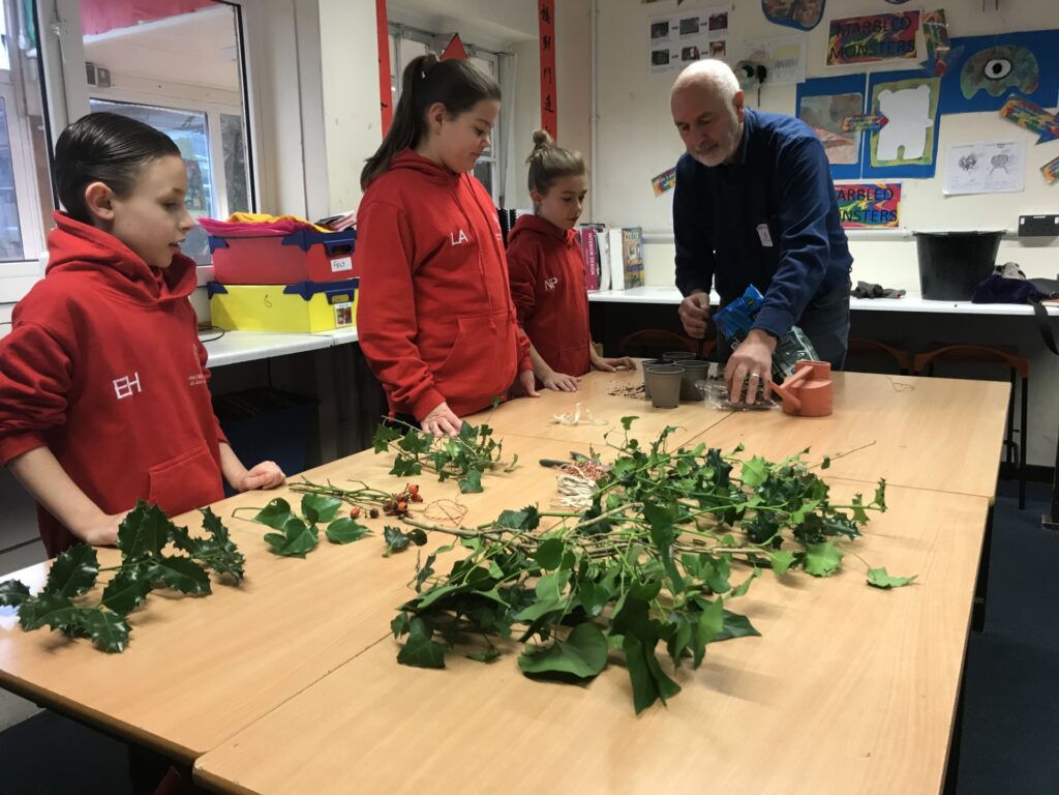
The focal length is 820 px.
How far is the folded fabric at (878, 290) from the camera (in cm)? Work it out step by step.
Opposite edges: (852, 290), (905, 292)
Physical size ~ 24.4 cm
Size in pixels = sqrt((905 - 852)**2 + (292 - 290)**2) = 53 px
Depth = focal length * physical size / size in pixels = 820 * 24.4 / 53 = 377.5 cm
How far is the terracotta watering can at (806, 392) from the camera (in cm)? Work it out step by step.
Opposite edges: (771, 388), (833, 388)
Physical size ~ 14.1 cm
Size in pixels = 833 - 771 = 62 px
Depth = focal length * physical size / size in pixels = 820 * 14.1 / 62 = 186.5 cm
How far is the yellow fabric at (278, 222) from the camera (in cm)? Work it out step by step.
Opposite edges: (226, 221), (327, 229)
Physical size ~ 37.2 cm
Size in pixels = sqrt((327 - 226)**2 + (229 - 221)**2) = 101 px
Depth = focal length * physical size / size in pixels = 820 * 37.2 / 101 = 302.0 cm
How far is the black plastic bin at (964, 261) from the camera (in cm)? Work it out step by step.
Opposite edges: (914, 234), (1004, 234)
Physical size ~ 38.1 cm
Size in pixels = 1004 - 914 = 90 px
Depth = focal length * physical size / size in pixels = 820 * 38.1 / 90 = 347.1 cm
